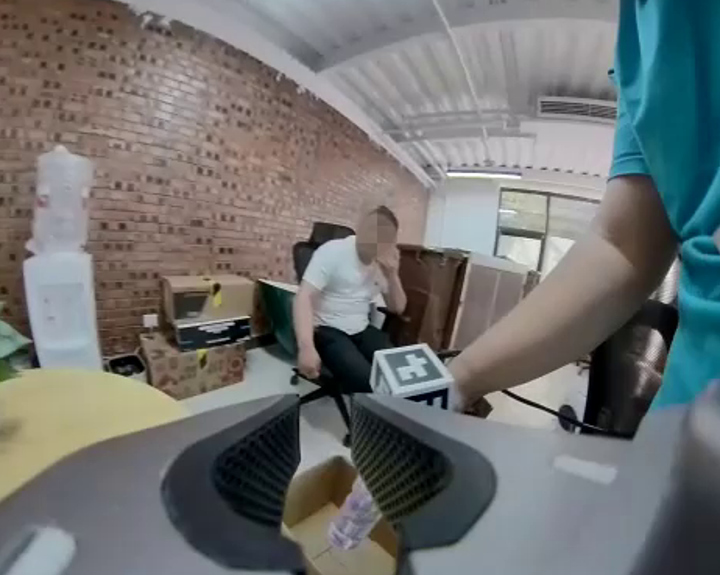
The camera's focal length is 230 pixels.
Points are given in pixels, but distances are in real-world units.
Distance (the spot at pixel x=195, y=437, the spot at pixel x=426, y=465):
7.6 centimeters.
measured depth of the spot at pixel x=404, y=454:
7.4 centimeters.
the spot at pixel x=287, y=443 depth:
9.0 centimeters.
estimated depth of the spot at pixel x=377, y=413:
9.0 centimeters.
